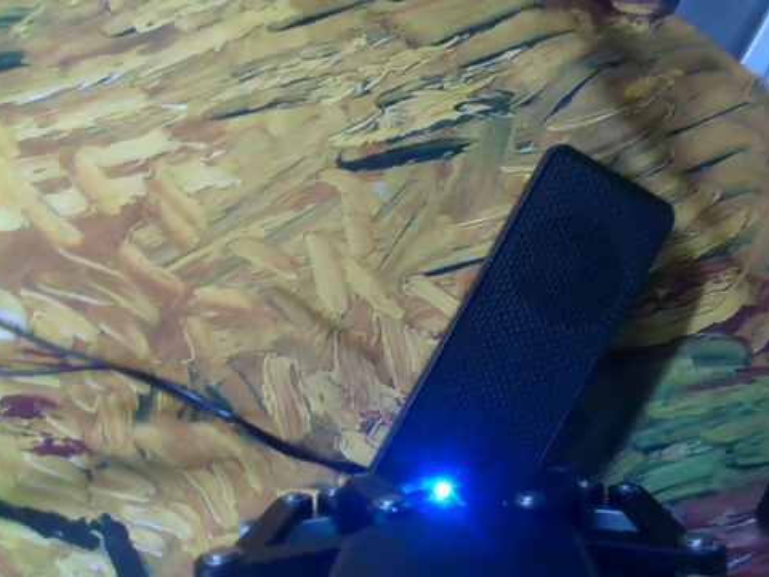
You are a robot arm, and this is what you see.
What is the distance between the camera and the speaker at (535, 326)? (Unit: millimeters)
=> 278 mm
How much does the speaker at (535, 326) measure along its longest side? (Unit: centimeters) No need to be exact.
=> 13 cm
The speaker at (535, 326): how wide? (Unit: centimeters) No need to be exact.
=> 6 cm
